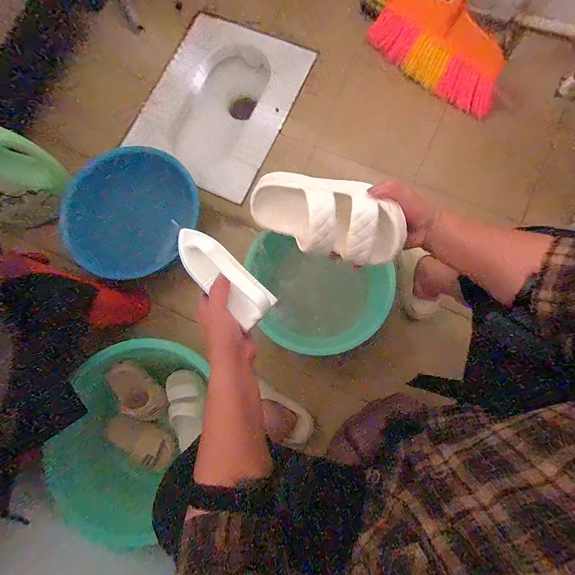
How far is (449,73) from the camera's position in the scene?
0.83 metres

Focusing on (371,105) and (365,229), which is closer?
(365,229)

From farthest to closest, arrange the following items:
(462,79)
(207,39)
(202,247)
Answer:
(207,39) → (462,79) → (202,247)

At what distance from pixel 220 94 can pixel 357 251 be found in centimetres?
97.7

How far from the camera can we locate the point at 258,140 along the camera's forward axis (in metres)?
0.92

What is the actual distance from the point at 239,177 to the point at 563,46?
2.825 ft

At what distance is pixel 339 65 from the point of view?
0.93 m

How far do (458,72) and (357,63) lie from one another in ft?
0.94

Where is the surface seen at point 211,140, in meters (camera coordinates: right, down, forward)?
(-0.266, -0.515, 1.077)

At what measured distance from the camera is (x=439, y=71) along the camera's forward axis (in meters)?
0.84

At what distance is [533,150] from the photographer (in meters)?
0.81

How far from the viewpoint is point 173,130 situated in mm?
995

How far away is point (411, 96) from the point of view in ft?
2.95

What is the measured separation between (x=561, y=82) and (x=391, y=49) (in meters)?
0.43

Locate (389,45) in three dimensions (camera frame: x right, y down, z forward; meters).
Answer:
(0.297, -0.702, 0.893)

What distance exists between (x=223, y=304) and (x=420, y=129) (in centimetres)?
86.7

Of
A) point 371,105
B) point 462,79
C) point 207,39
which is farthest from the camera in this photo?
point 207,39

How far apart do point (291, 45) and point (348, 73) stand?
7.80 inches

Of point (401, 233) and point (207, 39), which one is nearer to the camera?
point (401, 233)

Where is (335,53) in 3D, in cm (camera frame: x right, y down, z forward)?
(14.6, -70.5, 92.8)

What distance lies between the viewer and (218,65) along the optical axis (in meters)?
1.04

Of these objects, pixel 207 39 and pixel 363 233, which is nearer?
pixel 363 233

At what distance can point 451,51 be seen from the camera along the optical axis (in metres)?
0.81
